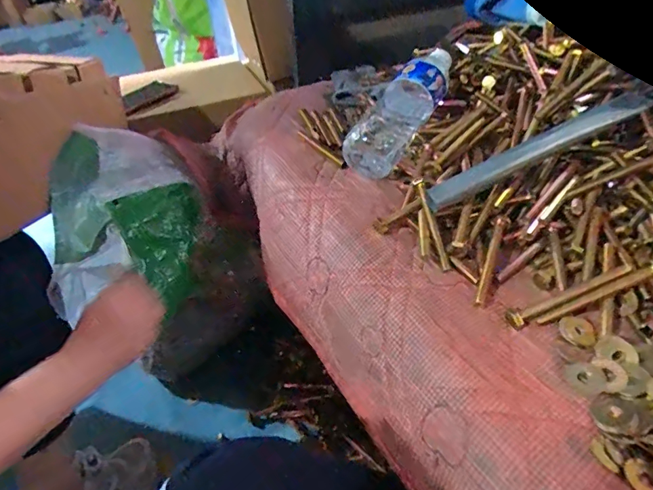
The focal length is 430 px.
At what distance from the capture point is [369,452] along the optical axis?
74.0 cm

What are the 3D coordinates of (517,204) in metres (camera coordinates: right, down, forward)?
(0.194, -0.041, 0.441)

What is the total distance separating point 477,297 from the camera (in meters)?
0.36

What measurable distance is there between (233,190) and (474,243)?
1.252ft

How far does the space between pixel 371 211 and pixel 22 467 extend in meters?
0.55

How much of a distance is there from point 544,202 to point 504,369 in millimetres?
189

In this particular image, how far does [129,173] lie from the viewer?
63.3cm

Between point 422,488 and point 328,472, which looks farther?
point 328,472

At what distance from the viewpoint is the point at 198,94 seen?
955mm

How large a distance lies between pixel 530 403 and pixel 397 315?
11.8cm

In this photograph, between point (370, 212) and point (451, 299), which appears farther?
point (370, 212)

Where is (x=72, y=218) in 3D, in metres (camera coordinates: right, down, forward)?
(-0.357, -0.037, 0.612)

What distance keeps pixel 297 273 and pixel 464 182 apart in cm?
19.7

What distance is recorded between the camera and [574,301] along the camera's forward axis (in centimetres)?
35.0

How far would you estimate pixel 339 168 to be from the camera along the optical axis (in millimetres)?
514

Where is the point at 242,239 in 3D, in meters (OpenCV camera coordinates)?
(-0.144, -0.009, 0.744)

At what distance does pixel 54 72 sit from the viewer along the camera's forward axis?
1.909ft

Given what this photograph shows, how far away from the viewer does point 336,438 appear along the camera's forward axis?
2.458 feet

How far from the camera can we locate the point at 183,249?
0.63 meters

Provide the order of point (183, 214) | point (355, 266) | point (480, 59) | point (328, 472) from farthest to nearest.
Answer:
point (328, 472) > point (183, 214) > point (480, 59) > point (355, 266)

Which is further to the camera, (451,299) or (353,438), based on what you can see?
(353,438)

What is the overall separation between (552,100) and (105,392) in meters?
0.82

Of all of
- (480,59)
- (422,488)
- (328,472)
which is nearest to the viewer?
(422,488)
